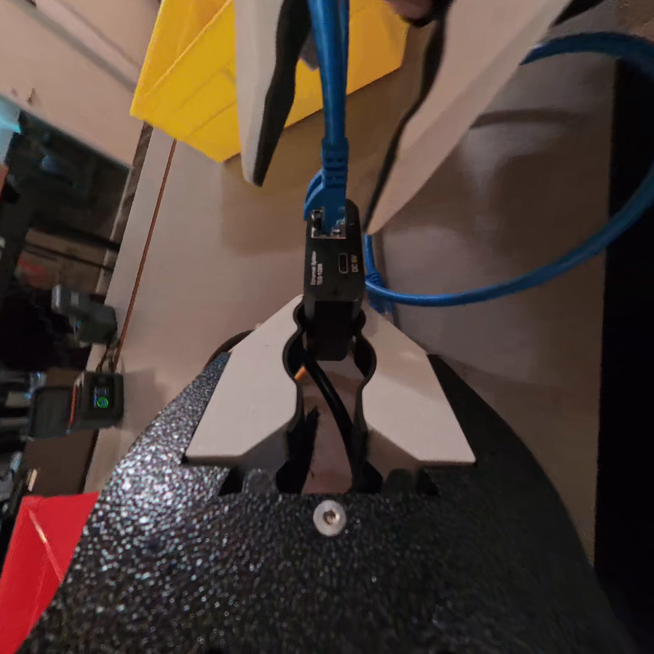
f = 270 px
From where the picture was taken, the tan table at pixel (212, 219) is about 362 millimetres away.
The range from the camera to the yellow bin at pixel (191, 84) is 253 millimetres.
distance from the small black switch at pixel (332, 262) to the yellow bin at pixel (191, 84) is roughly 283 millimetres
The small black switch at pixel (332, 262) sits 98 millimetres from the camera.
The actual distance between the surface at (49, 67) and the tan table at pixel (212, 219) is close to 4418 millimetres.
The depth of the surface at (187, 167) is 454 millimetres.
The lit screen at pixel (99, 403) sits 388 millimetres from the camera.
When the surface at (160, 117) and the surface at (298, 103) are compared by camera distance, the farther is the surface at (160, 117).
